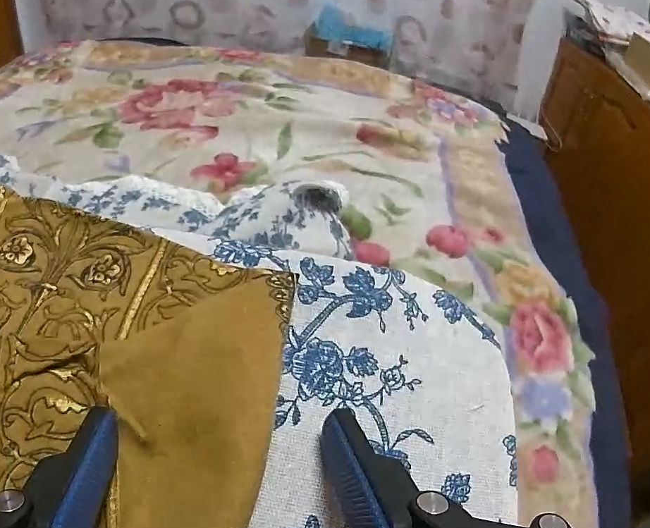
range to point (157, 519) (meters): 0.087
true distance point (355, 57) to point (416, 272) (meters): 1.208
far object point (584, 387) vs point (355, 57): point (355, 57)
depth reading for point (416, 272) (meters): 0.584
